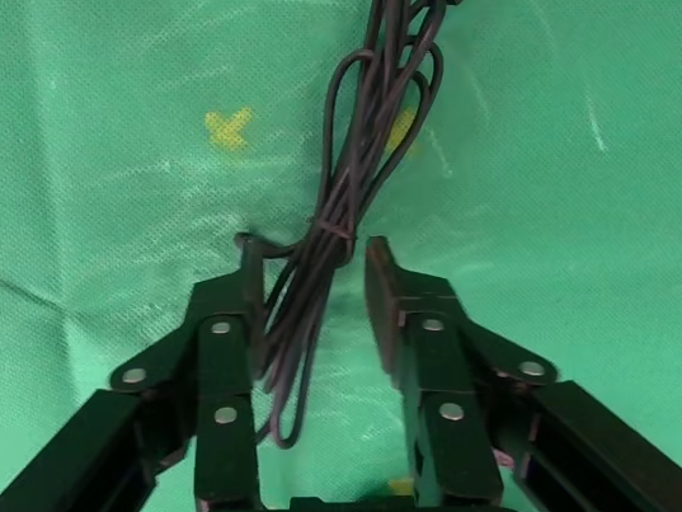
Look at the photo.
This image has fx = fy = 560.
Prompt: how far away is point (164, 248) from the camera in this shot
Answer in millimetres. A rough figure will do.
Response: 171

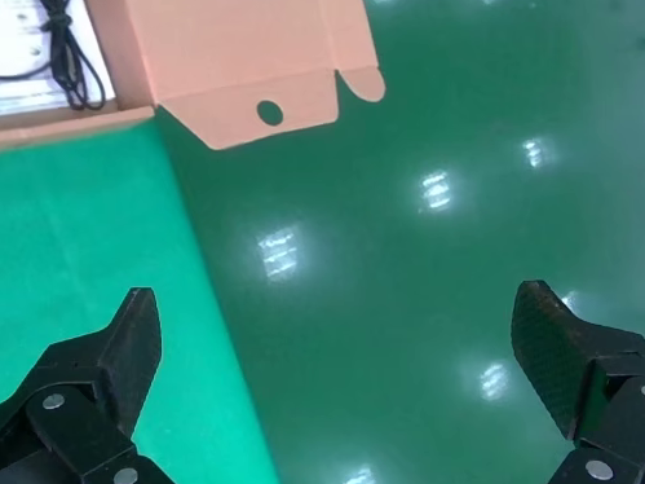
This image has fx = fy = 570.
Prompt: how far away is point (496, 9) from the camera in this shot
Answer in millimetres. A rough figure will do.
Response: 822

